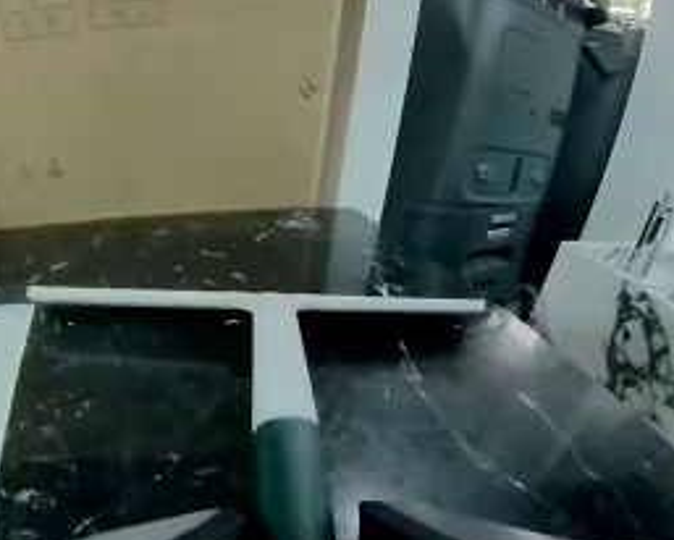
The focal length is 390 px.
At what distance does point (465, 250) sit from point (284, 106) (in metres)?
0.74

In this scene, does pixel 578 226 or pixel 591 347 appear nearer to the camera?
pixel 591 347

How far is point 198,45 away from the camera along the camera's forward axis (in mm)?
262

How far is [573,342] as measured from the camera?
2.079 feet

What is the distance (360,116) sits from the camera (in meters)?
0.61

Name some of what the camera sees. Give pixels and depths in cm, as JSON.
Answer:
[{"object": "cardboard box", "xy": [69, 51], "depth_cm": 22.3}]

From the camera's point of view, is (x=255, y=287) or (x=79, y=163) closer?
(x=255, y=287)

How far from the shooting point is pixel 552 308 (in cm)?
67.1

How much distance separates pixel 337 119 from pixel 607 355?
0.57 m

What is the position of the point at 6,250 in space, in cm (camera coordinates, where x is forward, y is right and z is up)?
(23.7, -24.2, 2.1)

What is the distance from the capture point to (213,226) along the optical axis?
0.32 m

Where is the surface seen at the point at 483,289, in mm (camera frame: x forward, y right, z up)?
(1070, 403, -49)

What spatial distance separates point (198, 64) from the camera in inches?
10.63

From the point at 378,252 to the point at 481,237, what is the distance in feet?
2.35

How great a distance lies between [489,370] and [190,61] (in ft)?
0.92

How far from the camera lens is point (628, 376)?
21.39 inches

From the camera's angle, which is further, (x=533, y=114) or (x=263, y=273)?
(x=533, y=114)

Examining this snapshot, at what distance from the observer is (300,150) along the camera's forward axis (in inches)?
13.83
